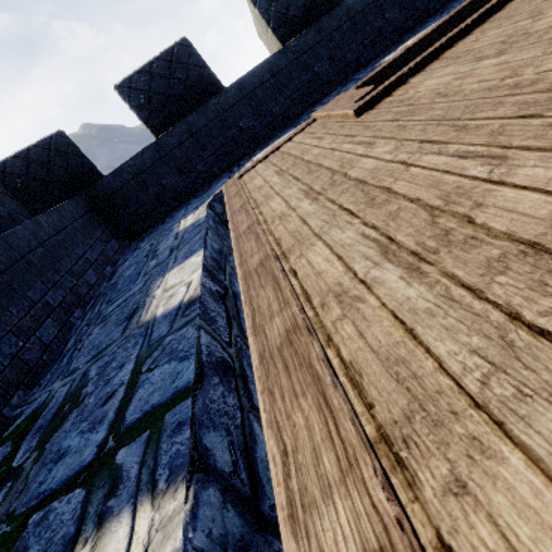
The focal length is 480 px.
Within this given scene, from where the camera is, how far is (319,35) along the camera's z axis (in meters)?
7.17

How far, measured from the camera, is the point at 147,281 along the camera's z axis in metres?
4.25

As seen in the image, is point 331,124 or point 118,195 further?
point 118,195

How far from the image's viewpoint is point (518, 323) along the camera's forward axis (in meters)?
1.00

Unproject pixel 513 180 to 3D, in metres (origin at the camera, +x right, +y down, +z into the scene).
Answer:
(0.78, -0.31, 1.44)

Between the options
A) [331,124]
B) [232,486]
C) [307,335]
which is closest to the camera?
[307,335]

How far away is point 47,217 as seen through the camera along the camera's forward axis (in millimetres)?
5882

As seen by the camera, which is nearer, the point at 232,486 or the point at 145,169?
the point at 232,486

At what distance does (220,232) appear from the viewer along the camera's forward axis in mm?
5328

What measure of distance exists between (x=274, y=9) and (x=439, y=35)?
2881mm

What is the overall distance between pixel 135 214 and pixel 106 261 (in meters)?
1.38

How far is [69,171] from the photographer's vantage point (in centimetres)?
780

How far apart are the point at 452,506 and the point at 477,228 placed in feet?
2.78

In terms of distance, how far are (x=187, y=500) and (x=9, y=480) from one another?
145 centimetres

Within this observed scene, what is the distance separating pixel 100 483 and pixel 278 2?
24.4 ft

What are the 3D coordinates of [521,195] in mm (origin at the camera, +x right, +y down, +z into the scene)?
(746, -245, 1343)

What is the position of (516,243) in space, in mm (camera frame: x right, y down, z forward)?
(643, -88, 1197)

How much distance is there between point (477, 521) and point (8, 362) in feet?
12.1

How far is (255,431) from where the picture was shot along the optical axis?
2130 mm

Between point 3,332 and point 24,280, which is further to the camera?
point 24,280

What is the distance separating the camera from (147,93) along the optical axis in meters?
7.45

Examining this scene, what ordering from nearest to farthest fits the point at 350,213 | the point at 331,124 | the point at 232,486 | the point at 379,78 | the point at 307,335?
the point at 307,335 < the point at 232,486 < the point at 350,213 < the point at 331,124 < the point at 379,78

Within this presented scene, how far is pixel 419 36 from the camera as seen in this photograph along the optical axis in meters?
5.83
